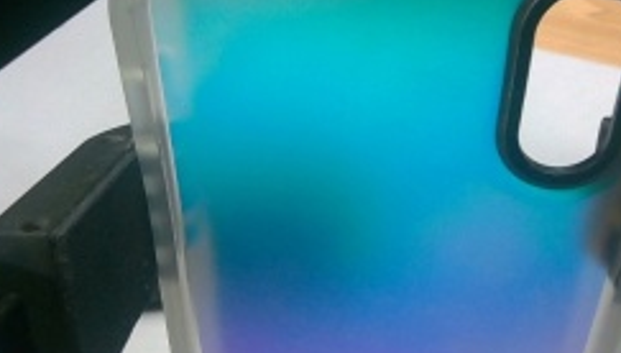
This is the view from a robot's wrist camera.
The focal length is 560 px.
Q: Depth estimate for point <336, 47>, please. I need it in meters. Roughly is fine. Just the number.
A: 0.07
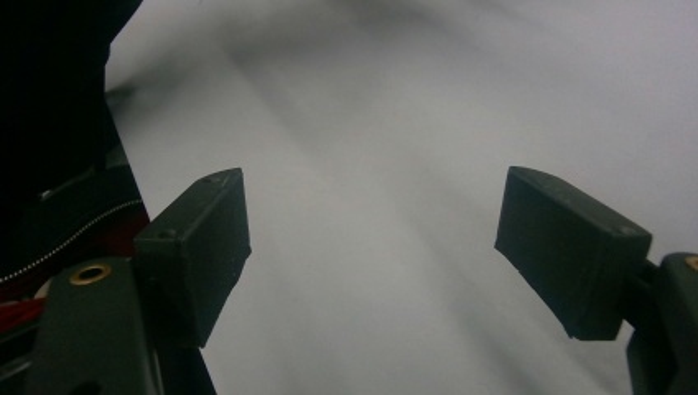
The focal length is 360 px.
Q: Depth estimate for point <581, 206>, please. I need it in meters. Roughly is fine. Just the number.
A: 0.08
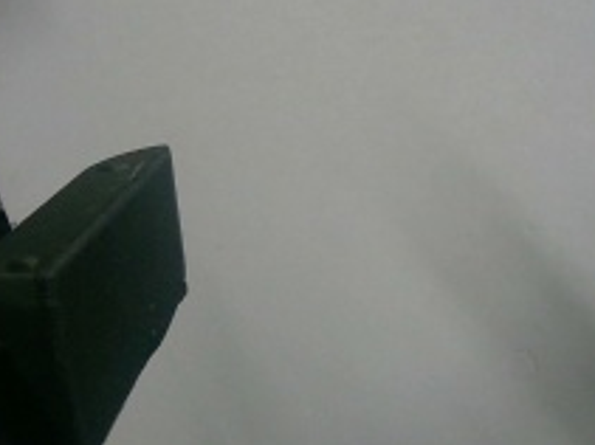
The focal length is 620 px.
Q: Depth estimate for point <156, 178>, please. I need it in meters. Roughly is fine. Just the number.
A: 0.09
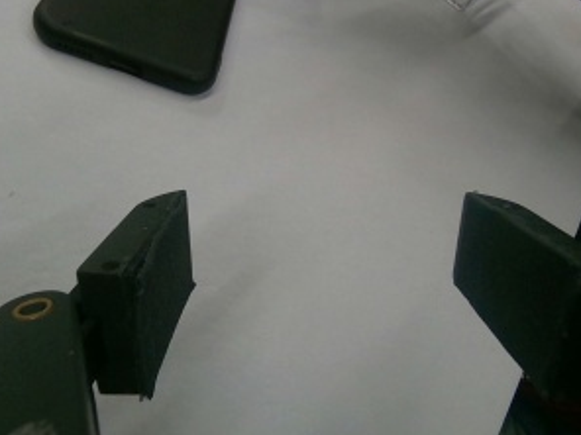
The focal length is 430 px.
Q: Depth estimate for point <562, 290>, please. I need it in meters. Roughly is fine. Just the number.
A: 0.07
